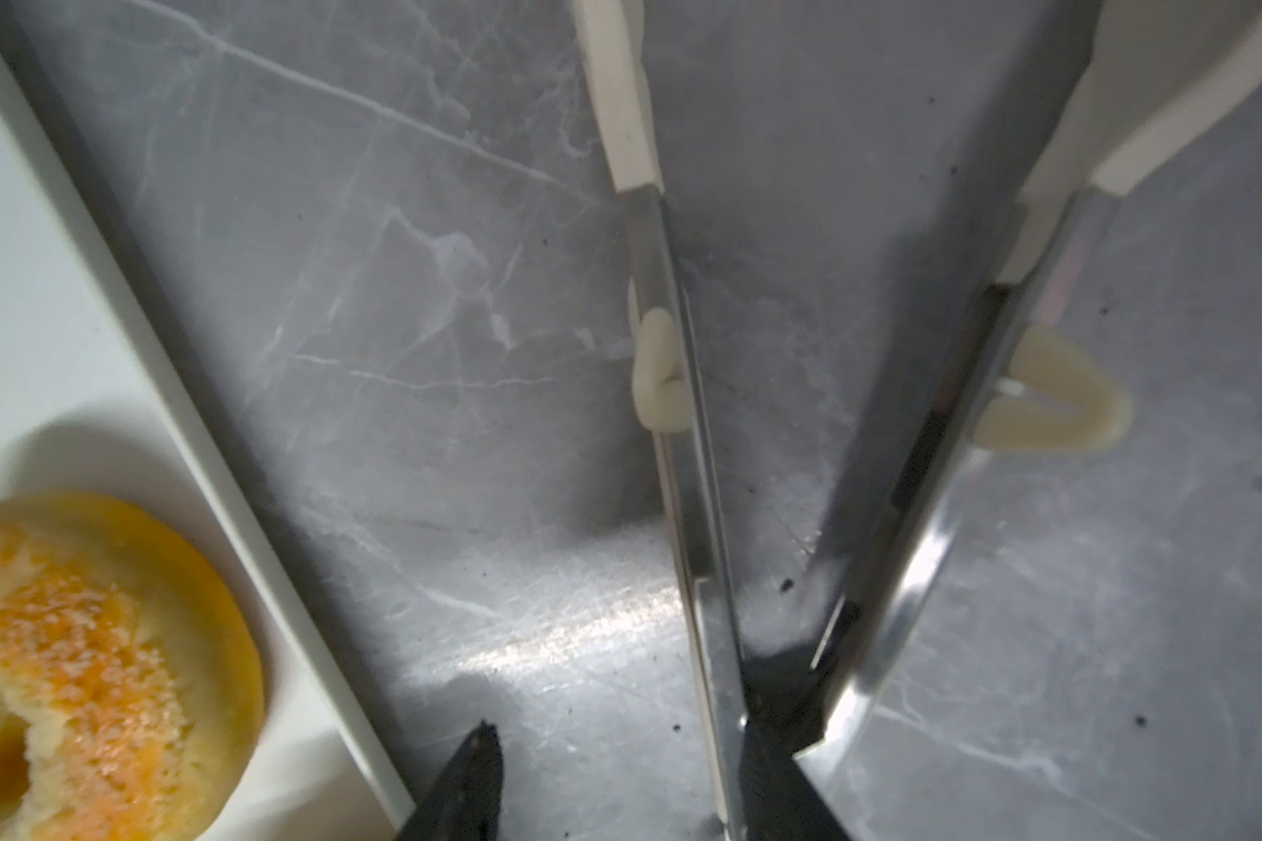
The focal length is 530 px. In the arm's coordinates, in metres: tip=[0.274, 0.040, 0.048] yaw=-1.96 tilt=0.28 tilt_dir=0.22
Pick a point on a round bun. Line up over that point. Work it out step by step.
Round bun: at (73, 679)
Going straight down, the gripper lands at: (635, 633)
Error right in the image ≈ -0.110 m
Error up in the image ≈ 0.005 m, ignoring height (the point only appears below the landing spot because of the viewpoint)
Image right, in the arm's axes = (cos(yaw), sin(yaw)) = (cos(-1.96), sin(-1.96)) = (-0.379, -0.925)
Image up, in the arm's axes = (-sin(yaw), cos(yaw)) = (0.925, -0.379)
Move = error right × image right + error up × image up = -0.110 × (-0.379, -0.925) + 0.005 × (0.925, -0.379) = (0.046, 0.100) m
Target = tip + move = (0.274, 0.040) + (0.046, 0.100) = (0.320, 0.140) m
Length of the move = √(0.046² + 0.100²) = 0.110 m
Already lined up (within 0.02 m)? 0.110 ≥ 0.02, so no
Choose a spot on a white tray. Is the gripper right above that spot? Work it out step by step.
White tray: at (42, 389)
Going straight down, the gripper lands at: (635, 633)
Error right in the image ≈ -0.149 m
Error up in the image ≈ 0.055 m
Image right, in the arm's axes = (cos(yaw), sin(yaw)) = (cos(-1.96), sin(-1.96)) = (-0.379, -0.925)
Image up, in the arm's axes = (-sin(yaw), cos(yaw)) = (0.925, -0.379)
Move = error right × image right + error up × image up = -0.149 × (-0.379, -0.925) + 0.055 × (0.925, -0.379) = (0.107, 0.117) m
Target = tip + move = (0.274, 0.040) + (0.107, 0.117) = (0.381, 0.157) m
Length of the move = √(0.107² + 0.117²) = 0.159 m
Lined up (within 0.02 m)? 0.159 ≥ 0.02, so no
